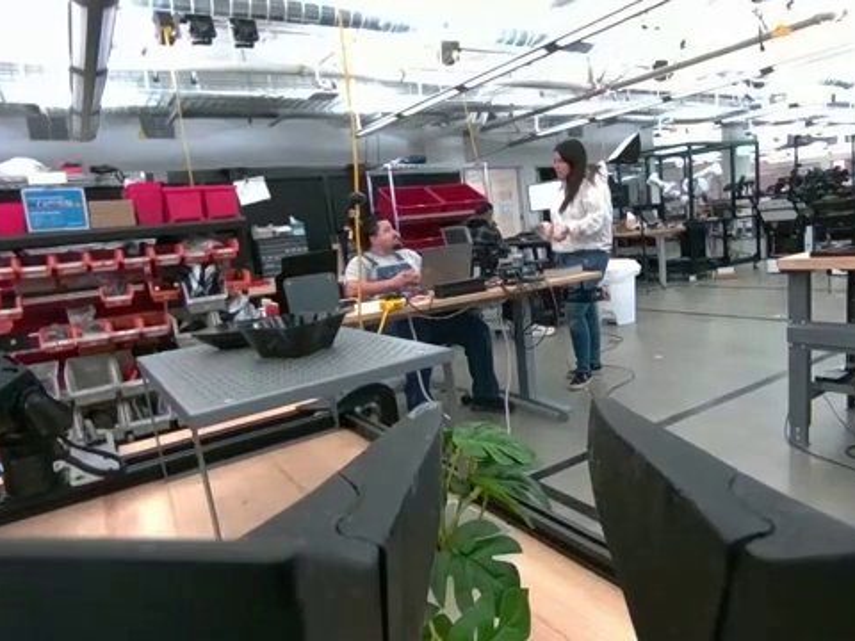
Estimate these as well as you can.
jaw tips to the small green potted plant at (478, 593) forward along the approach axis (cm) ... 16
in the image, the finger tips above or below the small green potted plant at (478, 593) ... above
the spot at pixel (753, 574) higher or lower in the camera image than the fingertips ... lower
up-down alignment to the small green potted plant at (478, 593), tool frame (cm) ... 20 down
